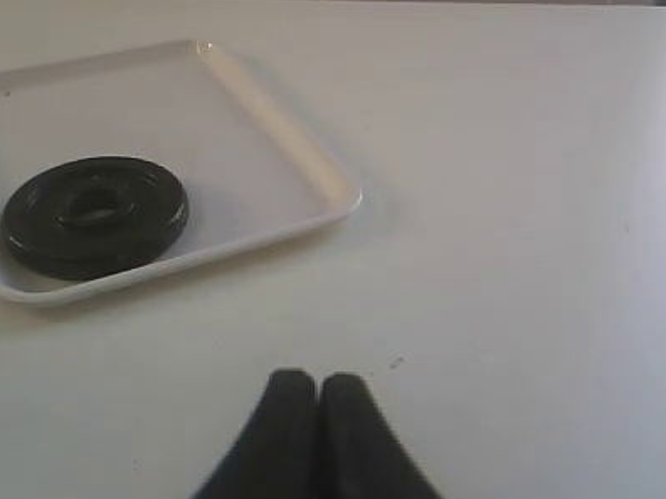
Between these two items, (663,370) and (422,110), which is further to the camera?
(422,110)

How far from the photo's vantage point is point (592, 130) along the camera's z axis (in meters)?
0.514

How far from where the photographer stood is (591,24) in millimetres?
641

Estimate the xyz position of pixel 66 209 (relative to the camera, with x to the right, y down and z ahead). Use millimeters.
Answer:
(-137, -21, 425)

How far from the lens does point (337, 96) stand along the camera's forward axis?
0.561 m

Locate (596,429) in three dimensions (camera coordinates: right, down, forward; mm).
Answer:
(102, 69, 329)

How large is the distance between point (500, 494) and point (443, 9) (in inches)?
18.46

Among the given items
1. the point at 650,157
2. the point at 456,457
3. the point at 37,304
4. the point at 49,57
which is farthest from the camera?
the point at 49,57

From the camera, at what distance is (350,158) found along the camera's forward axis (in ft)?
1.623

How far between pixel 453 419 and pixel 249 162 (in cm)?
21.8

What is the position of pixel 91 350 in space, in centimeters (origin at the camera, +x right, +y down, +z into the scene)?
(-10.7, 4.5, 37.1)

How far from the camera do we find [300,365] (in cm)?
36.0

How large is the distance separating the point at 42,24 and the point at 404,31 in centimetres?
29.6

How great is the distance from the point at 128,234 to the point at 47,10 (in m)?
0.372

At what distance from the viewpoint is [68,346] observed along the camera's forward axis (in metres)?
0.373

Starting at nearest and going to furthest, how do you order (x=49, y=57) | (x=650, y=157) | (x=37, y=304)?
(x=37, y=304)
(x=650, y=157)
(x=49, y=57)

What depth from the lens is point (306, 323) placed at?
381mm

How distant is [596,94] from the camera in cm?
55.0

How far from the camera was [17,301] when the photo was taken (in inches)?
15.11

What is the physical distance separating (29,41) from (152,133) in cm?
20.0

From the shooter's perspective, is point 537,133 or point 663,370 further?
point 537,133

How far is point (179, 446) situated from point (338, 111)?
0.921 feet
